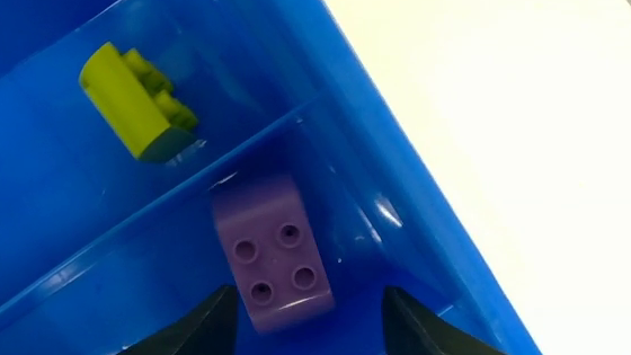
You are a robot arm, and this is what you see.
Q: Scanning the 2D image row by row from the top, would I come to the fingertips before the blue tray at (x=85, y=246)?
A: no
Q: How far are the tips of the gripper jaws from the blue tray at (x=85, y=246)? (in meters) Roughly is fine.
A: about 0.10 metres
